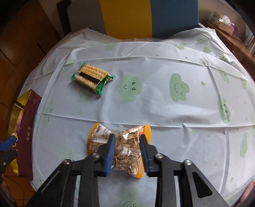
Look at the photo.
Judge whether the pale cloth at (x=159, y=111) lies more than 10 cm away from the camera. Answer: yes
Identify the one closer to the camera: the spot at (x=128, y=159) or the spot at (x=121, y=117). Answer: the spot at (x=128, y=159)
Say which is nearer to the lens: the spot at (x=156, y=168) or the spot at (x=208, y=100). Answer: the spot at (x=156, y=168)
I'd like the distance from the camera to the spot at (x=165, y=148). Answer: 13.5 cm
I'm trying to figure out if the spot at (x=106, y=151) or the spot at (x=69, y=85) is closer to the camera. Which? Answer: the spot at (x=106, y=151)
